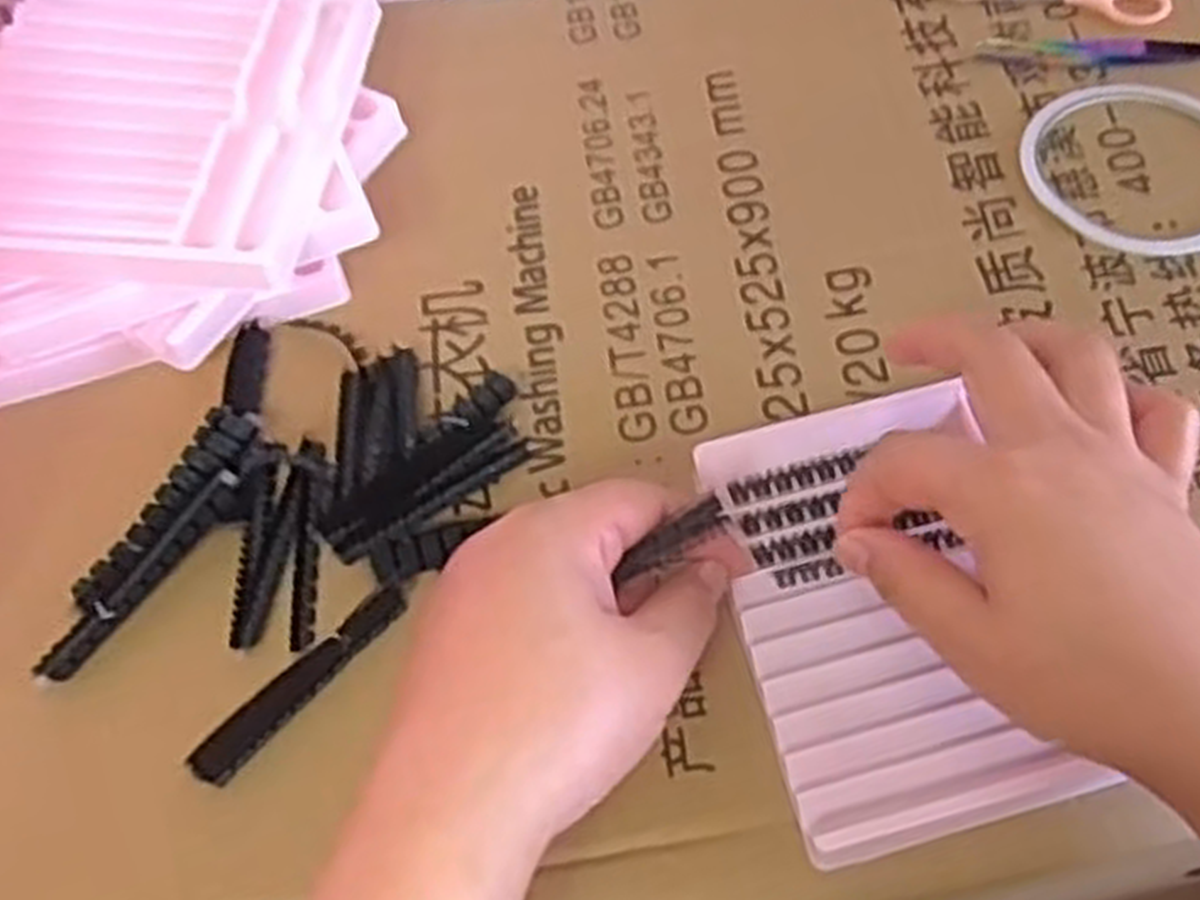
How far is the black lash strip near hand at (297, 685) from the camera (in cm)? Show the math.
Edges: (197, 778), (403, 583)
Physical size: about 8.8 cm
Size in the image = sqrt((403 - 197)^2 + (778 - 583)^2) = 284 px
Focal length: about 1250 px
Depth = focal length * physical size / size in the image = 1250 * 8.8 / 284 = 38.7 cm
